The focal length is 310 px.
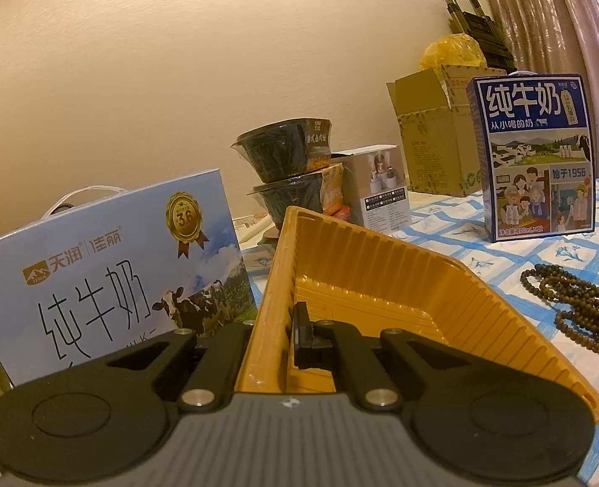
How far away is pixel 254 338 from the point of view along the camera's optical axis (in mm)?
96

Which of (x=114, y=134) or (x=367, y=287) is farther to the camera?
(x=114, y=134)

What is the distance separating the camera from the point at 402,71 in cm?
123.3

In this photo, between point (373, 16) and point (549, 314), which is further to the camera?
point (373, 16)

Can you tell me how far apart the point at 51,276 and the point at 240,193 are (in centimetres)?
97.4

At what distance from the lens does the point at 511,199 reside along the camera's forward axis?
0.43 metres

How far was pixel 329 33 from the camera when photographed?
1.09 m

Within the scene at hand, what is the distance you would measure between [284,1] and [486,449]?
1401 millimetres

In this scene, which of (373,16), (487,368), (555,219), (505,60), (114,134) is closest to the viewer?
(487,368)

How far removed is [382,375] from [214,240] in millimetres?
256

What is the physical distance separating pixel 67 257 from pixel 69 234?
1.5 cm

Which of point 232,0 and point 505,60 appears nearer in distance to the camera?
point 232,0

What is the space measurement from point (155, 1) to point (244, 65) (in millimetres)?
470

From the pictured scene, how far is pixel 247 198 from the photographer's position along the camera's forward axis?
3.644 feet

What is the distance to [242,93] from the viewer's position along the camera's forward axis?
103.0cm

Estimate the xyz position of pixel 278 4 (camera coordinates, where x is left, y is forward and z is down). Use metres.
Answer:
(0.076, 0.993, -0.961)

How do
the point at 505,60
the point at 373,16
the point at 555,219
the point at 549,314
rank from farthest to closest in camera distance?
the point at 505,60, the point at 373,16, the point at 555,219, the point at 549,314

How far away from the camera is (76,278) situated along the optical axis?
0.547ft

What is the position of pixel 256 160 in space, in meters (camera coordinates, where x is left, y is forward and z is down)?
(0.067, 0.473, -0.129)

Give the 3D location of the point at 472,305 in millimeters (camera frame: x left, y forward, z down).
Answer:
(-165, 263, 60)

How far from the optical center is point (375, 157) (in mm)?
586

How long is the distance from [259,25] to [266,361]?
1266 mm

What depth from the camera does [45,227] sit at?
0.15 m
